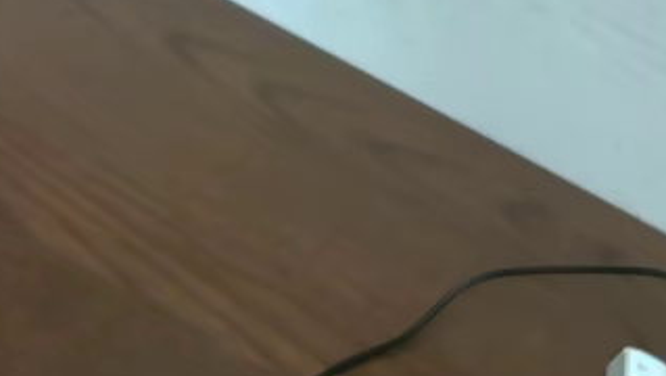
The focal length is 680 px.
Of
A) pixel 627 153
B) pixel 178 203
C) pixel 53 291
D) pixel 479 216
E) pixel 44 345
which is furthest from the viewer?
pixel 627 153

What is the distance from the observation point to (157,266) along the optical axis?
0.43 meters

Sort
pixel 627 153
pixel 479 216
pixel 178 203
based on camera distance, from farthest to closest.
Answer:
1. pixel 627 153
2. pixel 479 216
3. pixel 178 203

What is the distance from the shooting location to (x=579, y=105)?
0.60 metres

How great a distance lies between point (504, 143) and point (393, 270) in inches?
9.22

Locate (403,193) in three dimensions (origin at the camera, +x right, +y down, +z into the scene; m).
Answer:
(0.059, 0.004, 0.545)

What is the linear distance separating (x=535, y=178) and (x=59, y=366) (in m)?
0.43

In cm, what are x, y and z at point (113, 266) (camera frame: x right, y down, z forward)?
(-12.5, 4.6, 41.7)

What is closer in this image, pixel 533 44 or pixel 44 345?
pixel 44 345

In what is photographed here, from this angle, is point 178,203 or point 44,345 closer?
point 44,345

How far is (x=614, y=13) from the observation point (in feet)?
1.78

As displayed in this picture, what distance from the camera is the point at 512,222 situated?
0.56m

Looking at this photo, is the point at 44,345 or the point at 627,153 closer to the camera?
the point at 44,345

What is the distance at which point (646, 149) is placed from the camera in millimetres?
589

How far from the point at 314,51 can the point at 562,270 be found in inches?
12.46

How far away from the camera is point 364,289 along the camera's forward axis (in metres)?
0.46

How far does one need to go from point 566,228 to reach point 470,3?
21.7 centimetres

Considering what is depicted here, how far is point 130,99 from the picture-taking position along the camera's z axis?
1.751ft

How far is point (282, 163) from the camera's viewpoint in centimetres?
52.9

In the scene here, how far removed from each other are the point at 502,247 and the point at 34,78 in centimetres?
37.0

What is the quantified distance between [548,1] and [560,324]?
27.4 centimetres

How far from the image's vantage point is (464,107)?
646 millimetres

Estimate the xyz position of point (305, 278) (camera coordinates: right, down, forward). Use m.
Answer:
(-0.015, 0.059, 0.449)
